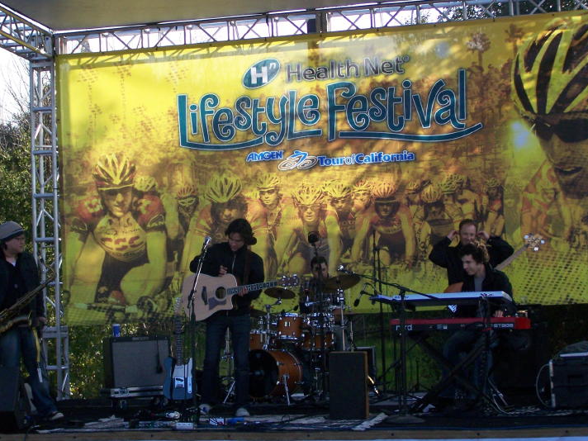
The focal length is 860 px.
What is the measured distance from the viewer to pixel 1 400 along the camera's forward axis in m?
6.70

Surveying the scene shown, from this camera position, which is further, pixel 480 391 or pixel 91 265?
pixel 91 265

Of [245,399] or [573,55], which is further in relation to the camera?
[573,55]

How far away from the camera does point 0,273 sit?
741cm

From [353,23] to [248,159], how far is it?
1971 mm

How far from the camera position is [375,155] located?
9740mm

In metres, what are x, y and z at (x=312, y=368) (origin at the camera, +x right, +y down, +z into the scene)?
(0.19, 1.50, 8.77)

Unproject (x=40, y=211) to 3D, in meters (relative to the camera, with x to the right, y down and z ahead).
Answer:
(-2.96, -0.10, 10.08)

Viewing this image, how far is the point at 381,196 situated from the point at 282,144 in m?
1.29

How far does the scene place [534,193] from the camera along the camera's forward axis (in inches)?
369

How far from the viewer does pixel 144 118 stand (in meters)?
10.1

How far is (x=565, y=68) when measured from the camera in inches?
368

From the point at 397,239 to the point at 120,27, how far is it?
4.07 metres

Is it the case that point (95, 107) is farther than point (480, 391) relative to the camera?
Yes

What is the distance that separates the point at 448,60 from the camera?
9.65 meters

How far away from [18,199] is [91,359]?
4047 mm

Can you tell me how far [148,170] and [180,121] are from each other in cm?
68

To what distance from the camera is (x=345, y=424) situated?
6335mm

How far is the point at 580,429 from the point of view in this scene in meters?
5.51

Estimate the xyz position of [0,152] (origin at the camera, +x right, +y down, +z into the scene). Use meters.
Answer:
(-7.47, -1.73, 22.00)

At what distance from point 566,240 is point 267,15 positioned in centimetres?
418
